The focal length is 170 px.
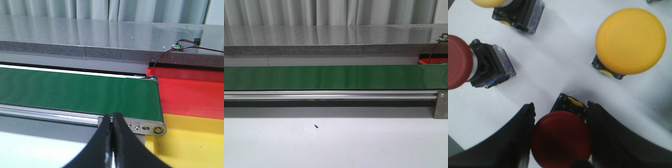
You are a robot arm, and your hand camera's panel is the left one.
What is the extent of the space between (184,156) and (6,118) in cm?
37.5

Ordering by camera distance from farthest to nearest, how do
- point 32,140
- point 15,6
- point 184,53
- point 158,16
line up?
1. point 15,6
2. point 158,16
3. point 184,53
4. point 32,140

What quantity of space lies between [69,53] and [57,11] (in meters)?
0.70

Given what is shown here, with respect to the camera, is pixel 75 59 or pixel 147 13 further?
pixel 147 13

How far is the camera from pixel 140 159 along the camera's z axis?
0.212ft

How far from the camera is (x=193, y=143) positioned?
0.33 m

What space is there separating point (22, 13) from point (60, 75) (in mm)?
1006

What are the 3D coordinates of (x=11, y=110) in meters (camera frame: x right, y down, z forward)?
(-0.184, 0.057, 0.321)

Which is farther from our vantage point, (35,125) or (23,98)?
(35,125)

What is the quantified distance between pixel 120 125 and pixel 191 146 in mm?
287

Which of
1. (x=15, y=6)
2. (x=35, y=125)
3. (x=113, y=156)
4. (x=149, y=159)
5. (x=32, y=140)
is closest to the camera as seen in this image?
(x=149, y=159)

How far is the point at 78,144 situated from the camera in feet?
1.07

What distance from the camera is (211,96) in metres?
0.48

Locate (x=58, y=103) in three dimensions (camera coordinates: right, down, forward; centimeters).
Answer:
(-9.8, 4.4, 32.3)

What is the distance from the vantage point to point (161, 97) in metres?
0.47

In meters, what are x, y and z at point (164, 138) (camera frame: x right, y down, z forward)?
(0.106, 0.115, 0.339)

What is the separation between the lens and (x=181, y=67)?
0.56 meters

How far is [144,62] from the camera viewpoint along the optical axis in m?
0.57

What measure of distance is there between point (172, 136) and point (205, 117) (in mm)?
79

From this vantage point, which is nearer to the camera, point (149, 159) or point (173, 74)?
point (149, 159)

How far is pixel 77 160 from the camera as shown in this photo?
0.215ft

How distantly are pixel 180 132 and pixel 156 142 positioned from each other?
62 mm

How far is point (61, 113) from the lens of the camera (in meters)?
0.30
